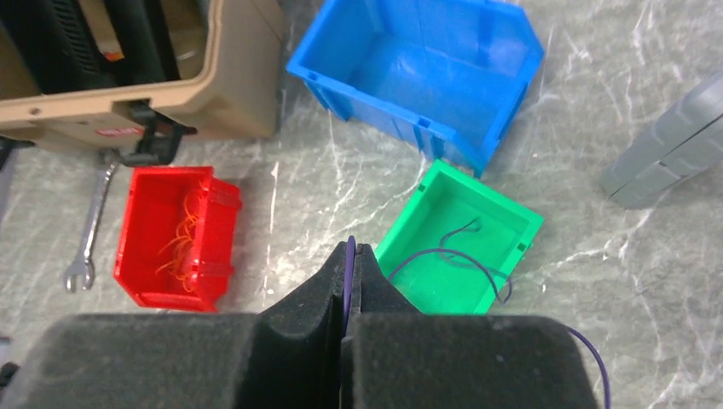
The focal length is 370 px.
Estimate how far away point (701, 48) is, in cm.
41.8
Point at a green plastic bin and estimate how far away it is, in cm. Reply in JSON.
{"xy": [448, 289], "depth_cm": 42.7}
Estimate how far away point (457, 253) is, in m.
0.419
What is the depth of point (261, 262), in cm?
49.2
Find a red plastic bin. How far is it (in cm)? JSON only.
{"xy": [184, 204], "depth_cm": 53.0}
